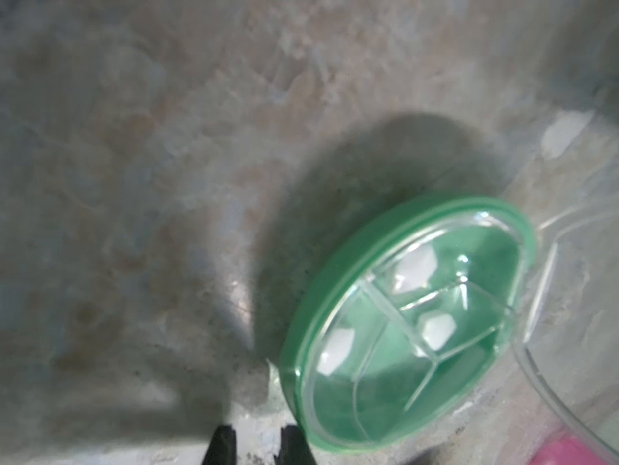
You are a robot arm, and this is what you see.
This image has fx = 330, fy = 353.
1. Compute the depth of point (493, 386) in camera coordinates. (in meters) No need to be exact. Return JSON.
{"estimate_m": 0.17}
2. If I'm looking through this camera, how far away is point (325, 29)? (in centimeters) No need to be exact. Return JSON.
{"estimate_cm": 7}
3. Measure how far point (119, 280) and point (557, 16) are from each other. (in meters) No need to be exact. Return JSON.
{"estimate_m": 0.12}
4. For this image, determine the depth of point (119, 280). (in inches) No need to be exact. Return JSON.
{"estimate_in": 3}
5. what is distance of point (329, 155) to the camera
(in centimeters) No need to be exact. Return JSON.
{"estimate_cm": 8}
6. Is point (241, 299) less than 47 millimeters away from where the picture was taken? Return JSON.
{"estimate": false}
